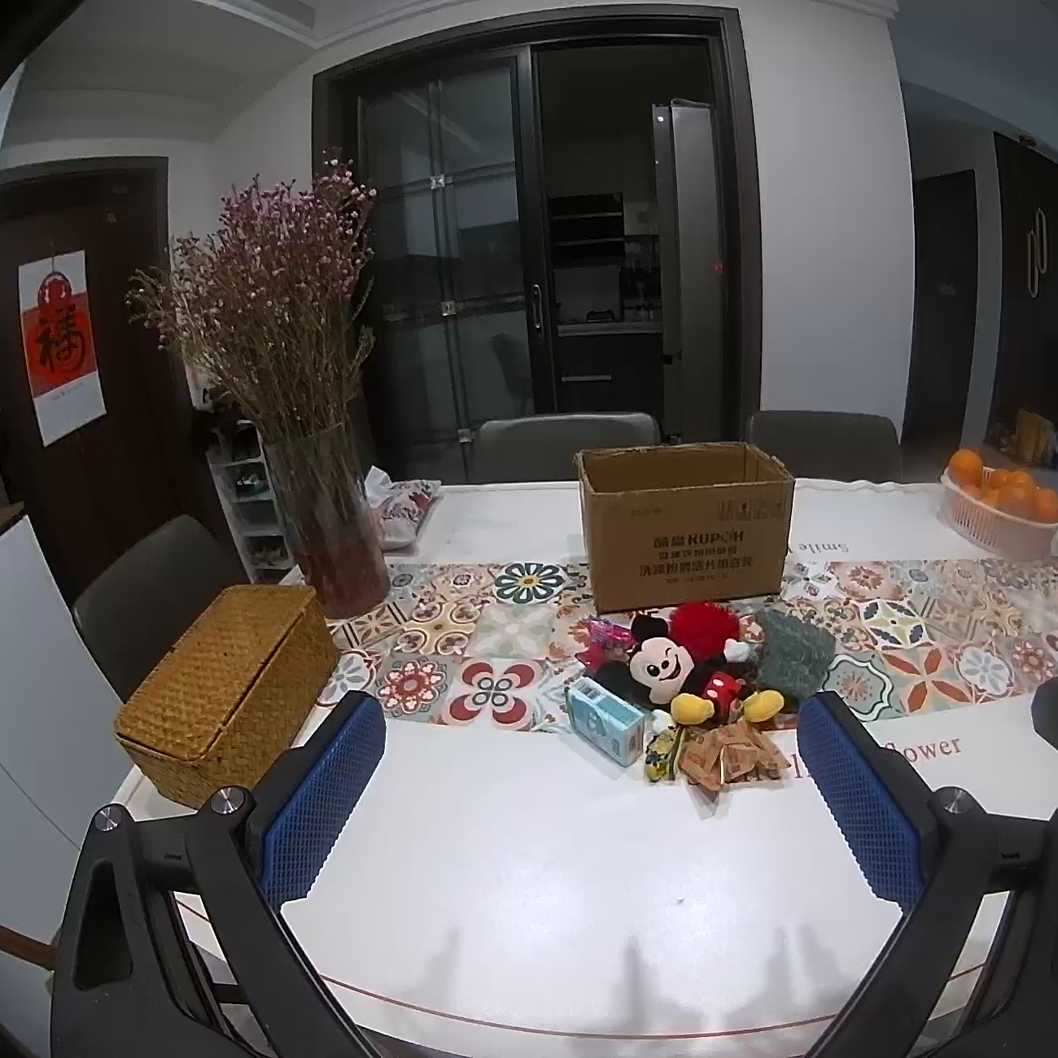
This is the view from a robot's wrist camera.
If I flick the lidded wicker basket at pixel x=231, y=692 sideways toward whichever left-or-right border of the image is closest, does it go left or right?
left
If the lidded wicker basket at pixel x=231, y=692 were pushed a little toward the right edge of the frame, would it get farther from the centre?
no
